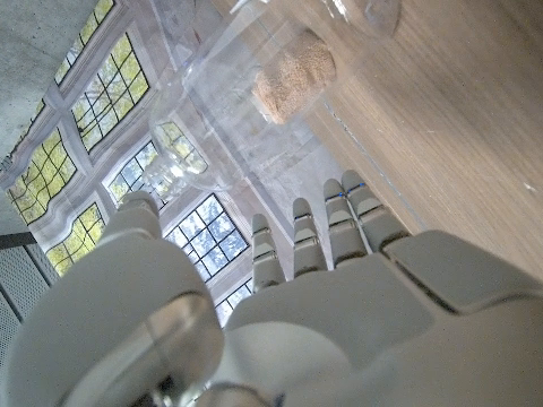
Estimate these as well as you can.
(1) What's the distance from my viewpoint to the spot at (377, 31)?
Solution: 0.168 m
(2) What is the Euclidean distance between the spot at (397, 54) and the spot at (502, 44)?
Solution: 0.069 m
(3) Checking: how far is the spot at (138, 101) from the spot at (10, 86)?
Solution: 0.545 m
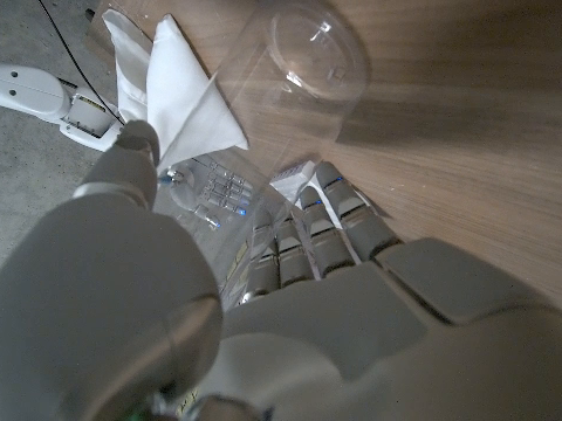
(4) What's the distance from my viewpoint to the spot at (408, 154)?
Solution: 0.177 m
(5) What is the Euclidean distance between the spot at (459, 28) and the spot at (519, 103)?
Solution: 0.035 m
(6) Checking: how far is the spot at (408, 154) from the spot at (16, 56)?
Solution: 0.882 m
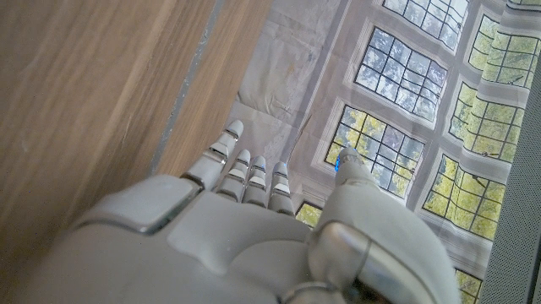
(7) What's the distance from my viewpoint to the spot at (483, 40)?
Solution: 0.599 m
(8) What is the Euclidean distance between the spot at (405, 94) and the spot at (69, 144)?
Solution: 0.696 m
(9) Checking: how far is the spot at (441, 93) from the spot at (126, 168)?
Solution: 0.784 m
